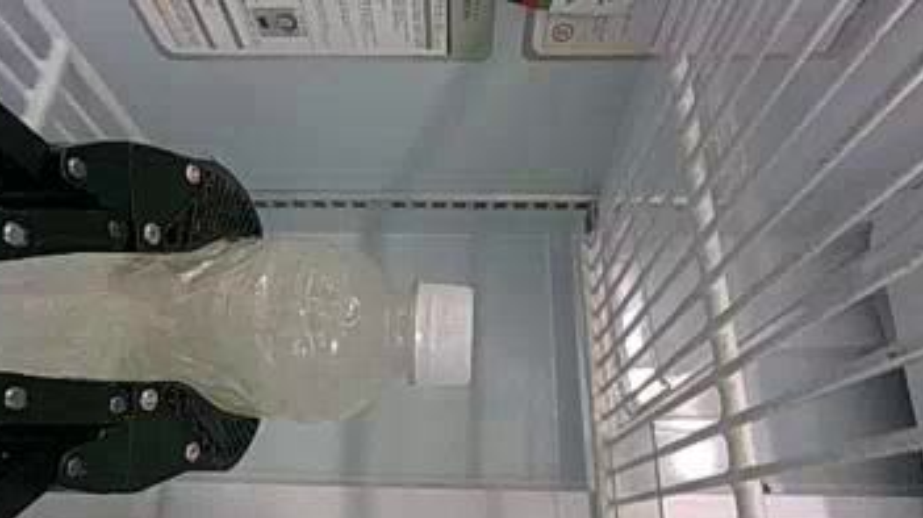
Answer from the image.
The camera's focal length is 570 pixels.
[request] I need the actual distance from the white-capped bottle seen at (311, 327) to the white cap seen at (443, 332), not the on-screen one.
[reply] I get 0.037 metres.
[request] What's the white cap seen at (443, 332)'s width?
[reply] Something like 0.018 metres.
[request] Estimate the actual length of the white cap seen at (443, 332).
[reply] around 0.029 metres
